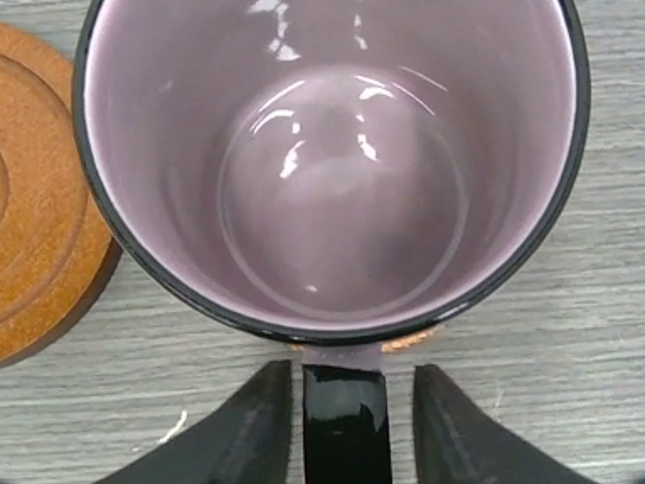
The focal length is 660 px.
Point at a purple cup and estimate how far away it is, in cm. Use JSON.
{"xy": [332, 78], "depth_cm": 15.8}
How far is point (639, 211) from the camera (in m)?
0.205
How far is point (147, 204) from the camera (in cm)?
12.1
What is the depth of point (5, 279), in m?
0.193
